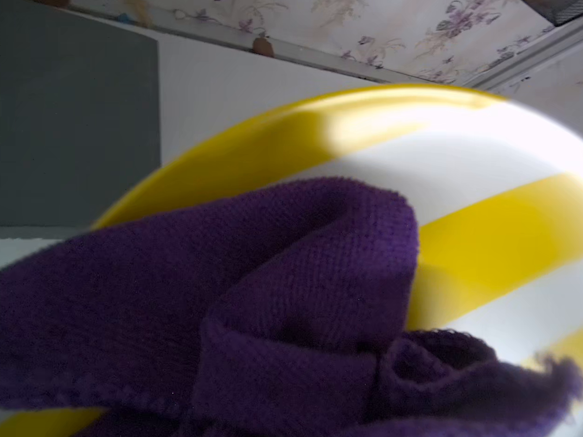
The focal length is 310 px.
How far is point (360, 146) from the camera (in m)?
0.092
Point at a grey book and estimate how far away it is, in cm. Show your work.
Pixel: (28, 87)
Edge pixels: (28, 0), (28, 235)
Span in the image = 235 - 0 = 235 px
Real span: about 17.7 cm
Depth = focal length * real span / span in the image = 310 * 17.7 / 235 = 23.3 cm
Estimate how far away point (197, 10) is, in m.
0.376
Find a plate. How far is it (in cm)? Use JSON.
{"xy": [544, 272], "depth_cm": 12.1}
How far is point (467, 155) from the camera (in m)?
0.102
